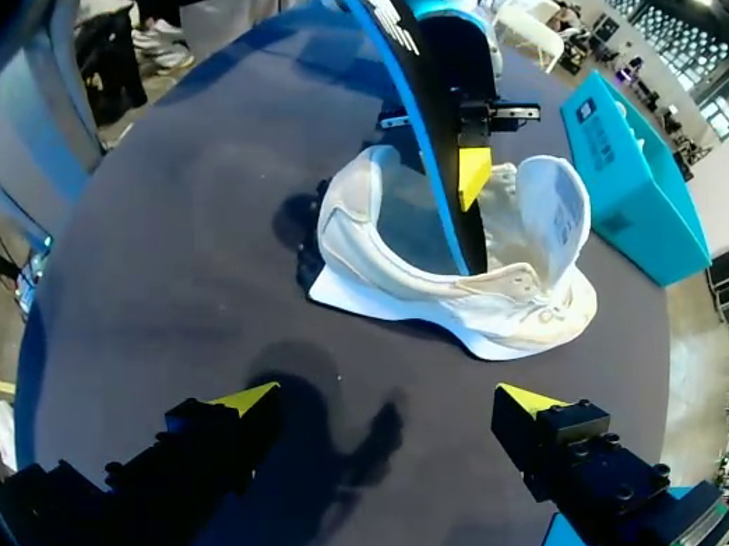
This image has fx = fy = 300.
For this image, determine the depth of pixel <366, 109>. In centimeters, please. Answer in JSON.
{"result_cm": 32.9}
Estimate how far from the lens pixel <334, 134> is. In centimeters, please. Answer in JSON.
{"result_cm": 30.3}
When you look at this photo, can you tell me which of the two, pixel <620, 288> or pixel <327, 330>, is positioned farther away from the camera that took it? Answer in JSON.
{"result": "pixel <620, 288>"}
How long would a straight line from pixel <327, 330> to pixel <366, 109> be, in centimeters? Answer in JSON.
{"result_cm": 27.0}
